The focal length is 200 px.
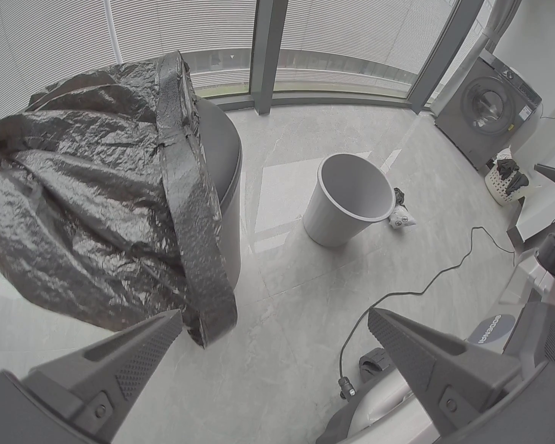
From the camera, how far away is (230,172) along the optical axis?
0.18 metres

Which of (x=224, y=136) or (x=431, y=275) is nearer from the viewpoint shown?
(x=224, y=136)

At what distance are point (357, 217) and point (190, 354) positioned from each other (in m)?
0.56

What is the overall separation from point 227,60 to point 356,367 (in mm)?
1338

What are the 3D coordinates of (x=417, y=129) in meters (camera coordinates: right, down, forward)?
(1.115, -0.717, 1.259)

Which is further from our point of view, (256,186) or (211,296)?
(256,186)

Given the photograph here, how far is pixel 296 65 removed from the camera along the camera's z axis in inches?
35.89

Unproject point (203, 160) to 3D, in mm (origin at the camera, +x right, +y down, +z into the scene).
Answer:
(-63, -52, 158)

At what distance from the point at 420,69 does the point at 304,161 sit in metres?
1.54

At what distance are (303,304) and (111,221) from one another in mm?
548

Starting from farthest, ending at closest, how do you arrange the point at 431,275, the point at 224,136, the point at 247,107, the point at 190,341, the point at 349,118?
the point at 349,118, the point at 247,107, the point at 431,275, the point at 190,341, the point at 224,136

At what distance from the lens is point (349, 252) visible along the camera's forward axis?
0.66 m

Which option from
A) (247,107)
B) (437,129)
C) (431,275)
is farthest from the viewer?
(437,129)

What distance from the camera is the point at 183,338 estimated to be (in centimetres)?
46.0

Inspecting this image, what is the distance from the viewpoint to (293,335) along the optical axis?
51.3cm

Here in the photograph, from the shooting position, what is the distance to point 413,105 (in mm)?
1411

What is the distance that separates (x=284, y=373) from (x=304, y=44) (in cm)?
139.9

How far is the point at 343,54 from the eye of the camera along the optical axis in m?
0.92

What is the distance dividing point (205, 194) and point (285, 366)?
1.764 ft

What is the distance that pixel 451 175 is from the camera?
105.1 centimetres

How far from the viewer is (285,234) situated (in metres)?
0.66

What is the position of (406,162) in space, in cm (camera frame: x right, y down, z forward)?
(74.6, -33.6, 98.8)
